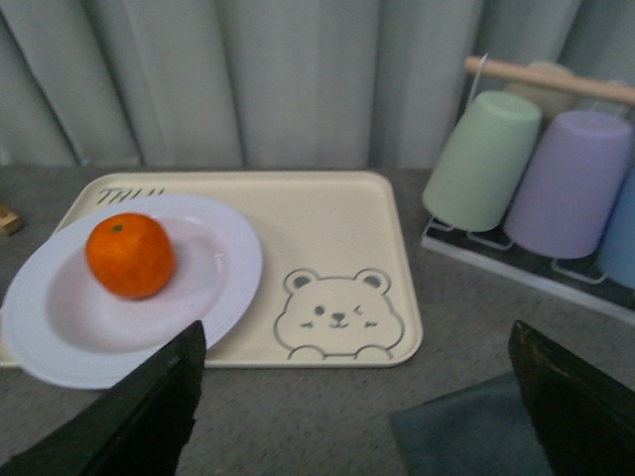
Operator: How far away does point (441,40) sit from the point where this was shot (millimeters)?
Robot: 435 millimeters.
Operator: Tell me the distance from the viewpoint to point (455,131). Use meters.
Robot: 0.348 meters.
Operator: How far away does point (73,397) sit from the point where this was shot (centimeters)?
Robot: 30.9 centimeters.
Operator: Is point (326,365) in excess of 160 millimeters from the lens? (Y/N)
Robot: Y.
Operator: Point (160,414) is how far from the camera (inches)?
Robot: 3.0 inches.
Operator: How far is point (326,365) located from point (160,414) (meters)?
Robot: 0.253 meters.
